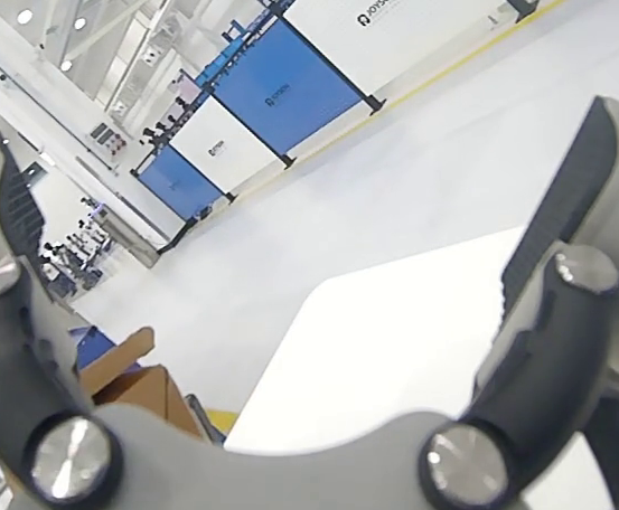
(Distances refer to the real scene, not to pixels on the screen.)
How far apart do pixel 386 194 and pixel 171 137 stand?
3.11 m

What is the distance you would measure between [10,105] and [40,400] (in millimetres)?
4957

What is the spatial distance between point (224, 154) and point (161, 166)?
73.4 cm

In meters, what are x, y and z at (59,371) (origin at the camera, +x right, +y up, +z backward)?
(-0.034, -0.016, -0.079)

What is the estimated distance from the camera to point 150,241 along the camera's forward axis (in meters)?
5.52

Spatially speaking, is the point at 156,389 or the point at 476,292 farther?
the point at 476,292

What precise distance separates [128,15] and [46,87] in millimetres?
1279

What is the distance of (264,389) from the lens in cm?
90.3

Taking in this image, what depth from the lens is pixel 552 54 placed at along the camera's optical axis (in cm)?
244.4

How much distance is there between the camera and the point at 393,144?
3276mm

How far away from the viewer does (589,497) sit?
16.91 inches

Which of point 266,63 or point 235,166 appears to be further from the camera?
point 235,166

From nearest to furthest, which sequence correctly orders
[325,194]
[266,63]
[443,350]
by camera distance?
[443,350]
[325,194]
[266,63]

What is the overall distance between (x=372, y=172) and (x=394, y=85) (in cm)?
115.9

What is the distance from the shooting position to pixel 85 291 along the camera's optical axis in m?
6.06

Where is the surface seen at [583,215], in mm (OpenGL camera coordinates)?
(41, 6, -84)

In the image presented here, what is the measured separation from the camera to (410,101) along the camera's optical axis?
3566 millimetres

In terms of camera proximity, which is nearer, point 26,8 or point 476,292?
point 476,292

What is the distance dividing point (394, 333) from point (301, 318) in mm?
263

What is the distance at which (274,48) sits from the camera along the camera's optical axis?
404.7 centimetres

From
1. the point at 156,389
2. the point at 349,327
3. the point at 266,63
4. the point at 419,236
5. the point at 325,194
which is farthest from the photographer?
the point at 266,63

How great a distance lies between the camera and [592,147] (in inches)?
3.48

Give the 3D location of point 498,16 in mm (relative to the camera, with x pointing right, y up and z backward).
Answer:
(1259, 1497, -3243)
